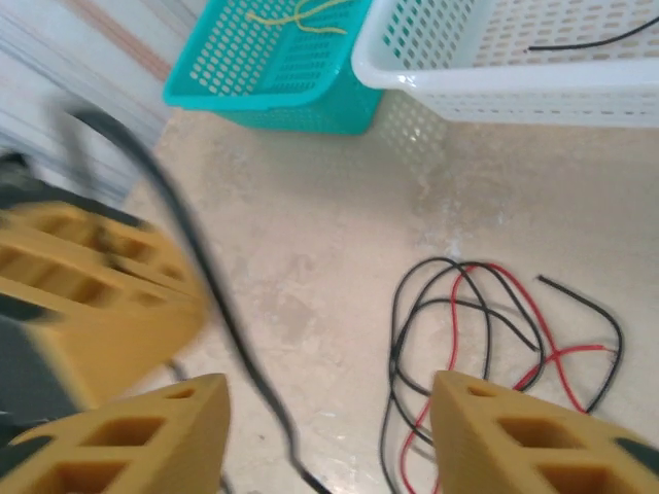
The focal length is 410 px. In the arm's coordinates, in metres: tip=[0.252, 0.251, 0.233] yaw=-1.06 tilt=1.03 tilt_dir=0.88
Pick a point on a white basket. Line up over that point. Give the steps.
White basket: at (456, 54)
Where the gripper would land: (506, 426)
Offset right in the picture ≈ 0.019 m, after correcting for the viewing angle (in raw pixels, the point is left of the landing spot)
Offset up in the picture ≈ 0.310 m
Picture right, in the arm's axes = (cos(yaw), sin(yaw)) = (cos(-1.06), sin(-1.06)) = (0.489, -0.872)
Picture up, in the arm's axes = (-sin(yaw), cos(yaw)) = (0.872, 0.489)
Move = offset right × picture right + offset up × picture up = 0.019 × (0.489, -0.872) + 0.310 × (0.872, 0.489) = (0.280, 0.135) m
Target = tip + move = (0.252, 0.251) + (0.280, 0.135) = (0.532, 0.386) m
Length of the move = √(0.280² + 0.135²) = 0.311 m
Already lined up (within 0.02 m)? 0.311 ≥ 0.02, so no
